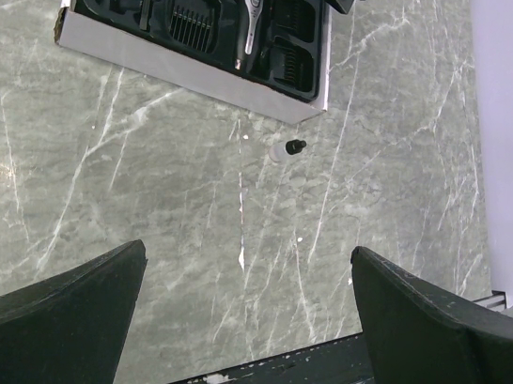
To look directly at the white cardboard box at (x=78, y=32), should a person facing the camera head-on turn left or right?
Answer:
right
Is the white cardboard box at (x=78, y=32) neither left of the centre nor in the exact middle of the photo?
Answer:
no
